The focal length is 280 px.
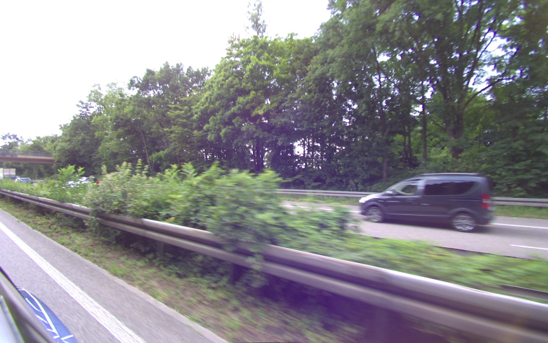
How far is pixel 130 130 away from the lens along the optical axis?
46336 millimetres

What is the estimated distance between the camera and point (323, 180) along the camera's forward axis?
23.7 metres

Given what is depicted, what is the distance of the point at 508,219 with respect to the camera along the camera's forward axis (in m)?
8.14

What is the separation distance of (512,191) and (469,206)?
3.61 ft

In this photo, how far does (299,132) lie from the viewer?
22928 mm

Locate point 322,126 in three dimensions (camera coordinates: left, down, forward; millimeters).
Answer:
(-3659, -2989, 19946)

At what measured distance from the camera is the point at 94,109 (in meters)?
60.0

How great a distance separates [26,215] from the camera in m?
10.6

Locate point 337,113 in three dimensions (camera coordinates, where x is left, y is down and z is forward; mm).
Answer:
(-4907, -4006, 20647)

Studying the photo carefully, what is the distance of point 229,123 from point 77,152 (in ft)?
155

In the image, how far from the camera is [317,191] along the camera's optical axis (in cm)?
2258

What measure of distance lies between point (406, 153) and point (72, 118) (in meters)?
61.1

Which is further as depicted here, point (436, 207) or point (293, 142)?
point (293, 142)

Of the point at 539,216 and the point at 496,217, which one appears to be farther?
the point at 496,217

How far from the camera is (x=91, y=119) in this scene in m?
58.7

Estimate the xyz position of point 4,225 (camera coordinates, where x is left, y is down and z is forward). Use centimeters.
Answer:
(836, 170, 897)

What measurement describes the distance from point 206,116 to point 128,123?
59.3 feet

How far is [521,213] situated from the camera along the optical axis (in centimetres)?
791

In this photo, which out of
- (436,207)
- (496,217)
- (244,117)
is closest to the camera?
(496,217)

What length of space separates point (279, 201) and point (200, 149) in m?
14.0

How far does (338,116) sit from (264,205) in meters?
8.05

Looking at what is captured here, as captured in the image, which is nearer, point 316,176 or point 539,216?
point 539,216

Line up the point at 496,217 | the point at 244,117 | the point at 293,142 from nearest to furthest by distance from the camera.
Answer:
the point at 496,217, the point at 293,142, the point at 244,117
